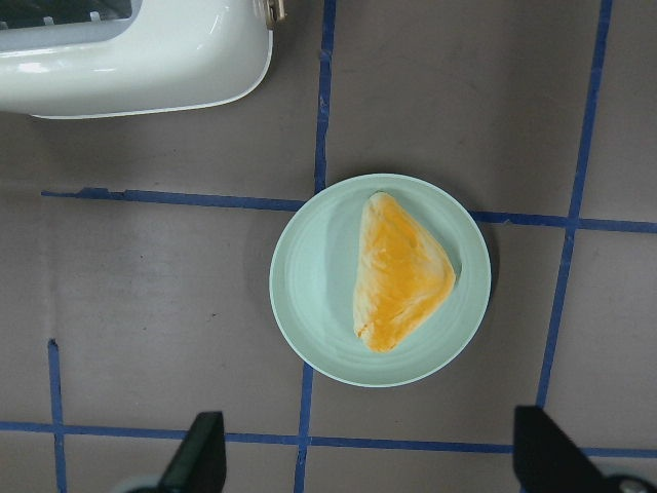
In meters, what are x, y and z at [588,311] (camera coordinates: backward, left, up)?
(-0.462, -0.248, -0.067)

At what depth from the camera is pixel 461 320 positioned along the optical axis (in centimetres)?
44.4

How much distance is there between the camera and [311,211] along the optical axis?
41.7 centimetres

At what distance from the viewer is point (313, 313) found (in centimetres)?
44.6

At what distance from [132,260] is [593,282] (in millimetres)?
437

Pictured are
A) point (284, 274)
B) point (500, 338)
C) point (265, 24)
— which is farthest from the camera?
point (500, 338)

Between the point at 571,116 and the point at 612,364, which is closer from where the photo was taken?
the point at 571,116

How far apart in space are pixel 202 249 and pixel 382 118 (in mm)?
201

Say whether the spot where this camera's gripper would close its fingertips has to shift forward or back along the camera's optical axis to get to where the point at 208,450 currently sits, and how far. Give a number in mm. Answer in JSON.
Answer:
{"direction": "back", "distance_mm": 32}

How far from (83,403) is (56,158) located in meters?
0.237

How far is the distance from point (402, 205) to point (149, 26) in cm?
25.0

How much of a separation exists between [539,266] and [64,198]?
443 mm

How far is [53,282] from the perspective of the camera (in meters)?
0.440

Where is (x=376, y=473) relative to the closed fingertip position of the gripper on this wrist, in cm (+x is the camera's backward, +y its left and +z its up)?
(-33.2, -3.2, -17.9)

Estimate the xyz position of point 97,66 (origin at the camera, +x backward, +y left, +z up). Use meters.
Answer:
(-0.253, 0.127, 0.095)

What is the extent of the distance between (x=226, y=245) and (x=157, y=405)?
0.177 m

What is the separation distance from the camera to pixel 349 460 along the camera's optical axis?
488 mm

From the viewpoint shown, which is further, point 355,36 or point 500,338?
point 500,338

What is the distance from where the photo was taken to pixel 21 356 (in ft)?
1.489

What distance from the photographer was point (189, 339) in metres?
0.456

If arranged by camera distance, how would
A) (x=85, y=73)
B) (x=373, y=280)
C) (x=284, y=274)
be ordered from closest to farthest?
(x=85, y=73) → (x=373, y=280) → (x=284, y=274)

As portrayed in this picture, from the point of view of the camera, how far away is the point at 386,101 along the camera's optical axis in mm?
416

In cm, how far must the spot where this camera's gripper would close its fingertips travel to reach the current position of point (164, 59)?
21.4

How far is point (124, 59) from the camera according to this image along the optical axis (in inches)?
9.97

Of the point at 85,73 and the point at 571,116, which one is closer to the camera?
the point at 85,73

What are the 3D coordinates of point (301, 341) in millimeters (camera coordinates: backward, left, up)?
(-440, 31, -91)

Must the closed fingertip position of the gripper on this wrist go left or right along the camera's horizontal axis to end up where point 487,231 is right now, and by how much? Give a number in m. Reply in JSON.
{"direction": "right", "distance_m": 0.131}
